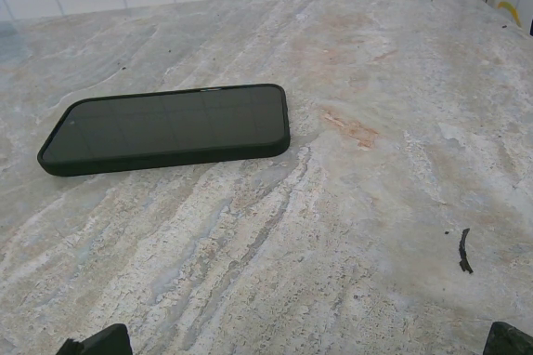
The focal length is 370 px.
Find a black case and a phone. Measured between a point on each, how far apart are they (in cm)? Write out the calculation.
Black case: pixel (265, 150), depth: about 21.3 cm
Phone: pixel (118, 133), depth: about 22.5 cm
Offset in the image plane: about 9.4 cm
Depth offset = 22.5 - 21.3 = 1.2 cm
Total distance = sqrt(offset in the image plane^2 + depth offset^2) = sqrt(9.4^2 + 1.2^2) = 9.5 cm
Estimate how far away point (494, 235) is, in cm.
16.7
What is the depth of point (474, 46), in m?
0.30
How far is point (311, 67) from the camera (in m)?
0.29
